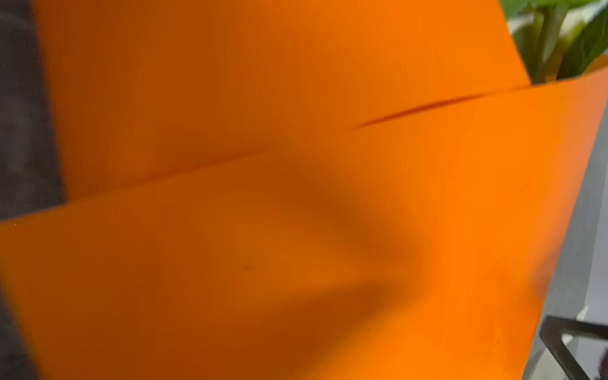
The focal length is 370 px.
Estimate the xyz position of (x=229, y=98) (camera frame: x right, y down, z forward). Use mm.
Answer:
(-14, -16, 75)

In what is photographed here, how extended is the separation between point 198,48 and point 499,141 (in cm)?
8.9

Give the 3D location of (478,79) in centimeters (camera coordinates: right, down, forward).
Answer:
(4.8, -2.8, 10.1)

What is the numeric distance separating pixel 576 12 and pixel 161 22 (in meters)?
0.145

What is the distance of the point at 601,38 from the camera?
14.1 cm

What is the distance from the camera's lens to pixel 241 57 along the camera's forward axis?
74 mm

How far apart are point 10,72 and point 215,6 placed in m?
0.043

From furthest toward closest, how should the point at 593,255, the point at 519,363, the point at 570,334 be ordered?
the point at 593,255
the point at 570,334
the point at 519,363

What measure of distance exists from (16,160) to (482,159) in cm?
11.5

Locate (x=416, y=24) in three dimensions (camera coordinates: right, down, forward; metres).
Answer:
(0.026, -0.035, 0.088)

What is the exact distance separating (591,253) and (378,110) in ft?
1.918

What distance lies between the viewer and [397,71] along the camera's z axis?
88 millimetres

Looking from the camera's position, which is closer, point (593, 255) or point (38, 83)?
point (38, 83)

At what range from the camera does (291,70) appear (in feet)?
0.255

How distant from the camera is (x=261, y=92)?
7.6 centimetres

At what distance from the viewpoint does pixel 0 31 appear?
8.0 centimetres

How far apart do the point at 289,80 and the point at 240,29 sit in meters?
0.012

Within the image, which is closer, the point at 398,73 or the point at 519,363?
the point at 398,73

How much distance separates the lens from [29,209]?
0.083 m

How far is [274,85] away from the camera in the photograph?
0.252 ft

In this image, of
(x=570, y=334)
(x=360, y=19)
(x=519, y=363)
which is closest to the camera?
(x=360, y=19)

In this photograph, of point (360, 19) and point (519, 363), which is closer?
point (360, 19)

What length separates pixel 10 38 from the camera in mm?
80
